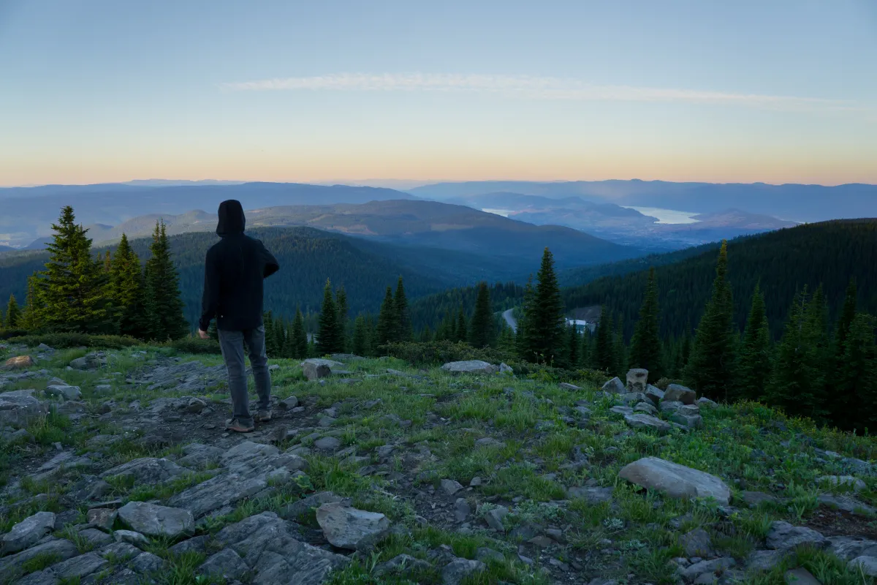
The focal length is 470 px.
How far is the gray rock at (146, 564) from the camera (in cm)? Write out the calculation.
Opposite edges: (128, 565), (163, 561)
Real size ≈ 31.2 cm
Size in pixels = √((163 − 128)² + (565 − 561)²) = 35 px
Depth = focal length × real size ÷ size in pixels = 470 × 31.2 ÷ 35 = 419.0 cm
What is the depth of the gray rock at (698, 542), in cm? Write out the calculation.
Opposite edges: (680, 542), (711, 542)
Real size ≈ 29.4 cm
Size in pixels = 711 − 680 = 31 px
Depth = focal length × real size ÷ size in pixels = 470 × 29.4 ÷ 31 = 445.7 cm
